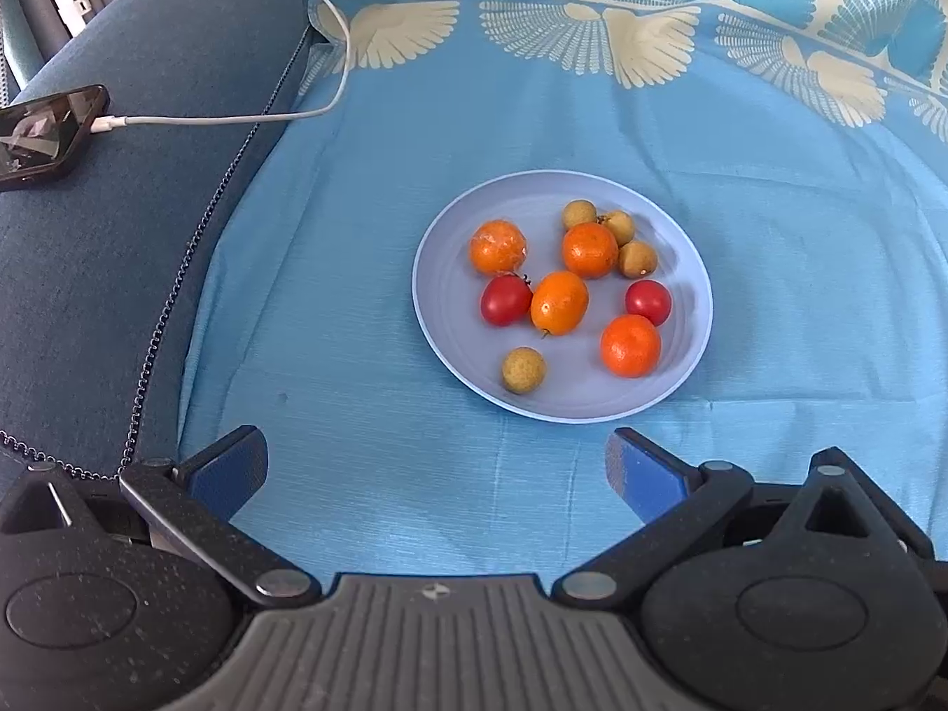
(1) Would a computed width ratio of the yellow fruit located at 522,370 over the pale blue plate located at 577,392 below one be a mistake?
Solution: No.
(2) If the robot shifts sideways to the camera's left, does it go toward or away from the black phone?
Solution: Toward.
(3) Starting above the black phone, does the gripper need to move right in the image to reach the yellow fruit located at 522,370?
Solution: Yes.
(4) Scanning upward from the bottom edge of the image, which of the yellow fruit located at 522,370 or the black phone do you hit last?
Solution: The black phone.
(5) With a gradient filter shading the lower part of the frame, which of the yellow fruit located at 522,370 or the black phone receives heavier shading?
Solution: The yellow fruit.
